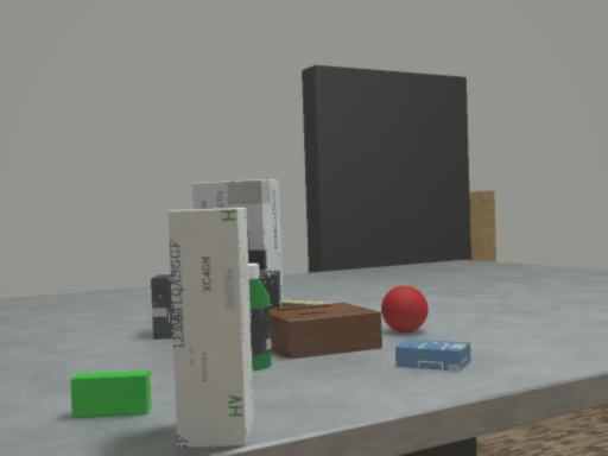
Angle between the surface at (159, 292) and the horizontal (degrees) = 90
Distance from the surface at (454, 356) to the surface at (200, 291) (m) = 0.289
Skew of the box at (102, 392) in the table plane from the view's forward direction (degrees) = 87
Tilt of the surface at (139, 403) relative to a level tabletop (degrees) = 90
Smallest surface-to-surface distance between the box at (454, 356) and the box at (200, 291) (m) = 0.197
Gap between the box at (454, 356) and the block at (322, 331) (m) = 0.056
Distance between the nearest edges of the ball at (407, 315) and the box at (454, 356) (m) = 0.118
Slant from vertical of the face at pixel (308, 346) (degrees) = 0
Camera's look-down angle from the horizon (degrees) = 2
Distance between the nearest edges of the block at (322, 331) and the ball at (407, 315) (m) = 0.042
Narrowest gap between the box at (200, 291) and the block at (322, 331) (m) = 0.203
